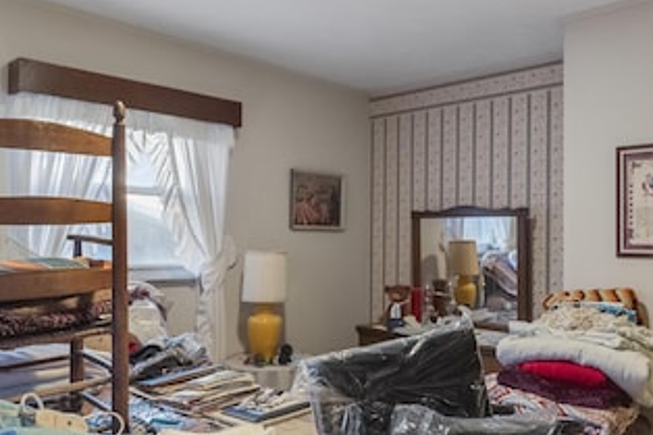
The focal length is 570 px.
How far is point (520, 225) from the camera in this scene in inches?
136

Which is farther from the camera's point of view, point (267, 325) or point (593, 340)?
point (267, 325)

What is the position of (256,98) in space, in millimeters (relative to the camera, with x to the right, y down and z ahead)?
(-417, -762, 3813)

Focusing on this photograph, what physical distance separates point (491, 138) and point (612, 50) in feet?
3.93

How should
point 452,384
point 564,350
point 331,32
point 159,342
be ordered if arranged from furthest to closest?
point 331,32
point 159,342
point 564,350
point 452,384

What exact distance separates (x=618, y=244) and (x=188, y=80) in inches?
100

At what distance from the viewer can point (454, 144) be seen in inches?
154

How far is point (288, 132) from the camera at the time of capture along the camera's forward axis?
13.1 feet

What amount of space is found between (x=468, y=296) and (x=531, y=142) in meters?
1.10

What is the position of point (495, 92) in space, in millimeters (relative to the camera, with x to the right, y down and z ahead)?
(1141, -831, 3680)

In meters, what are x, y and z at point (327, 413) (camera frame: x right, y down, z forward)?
(0.01, 0.43, 1.26)

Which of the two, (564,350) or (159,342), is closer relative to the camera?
(564,350)

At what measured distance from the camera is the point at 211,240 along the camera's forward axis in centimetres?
354

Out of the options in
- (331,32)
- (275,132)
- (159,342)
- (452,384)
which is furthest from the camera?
(275,132)

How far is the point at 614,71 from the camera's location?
2.54 m

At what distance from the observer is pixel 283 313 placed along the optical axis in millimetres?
3938

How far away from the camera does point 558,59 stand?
3333mm

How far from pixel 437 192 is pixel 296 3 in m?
1.73

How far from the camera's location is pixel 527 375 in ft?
7.35

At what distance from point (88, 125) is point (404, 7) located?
5.60 ft

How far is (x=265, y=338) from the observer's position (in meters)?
3.56

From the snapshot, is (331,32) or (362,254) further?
(362,254)

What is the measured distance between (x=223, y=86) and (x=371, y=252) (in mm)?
1650
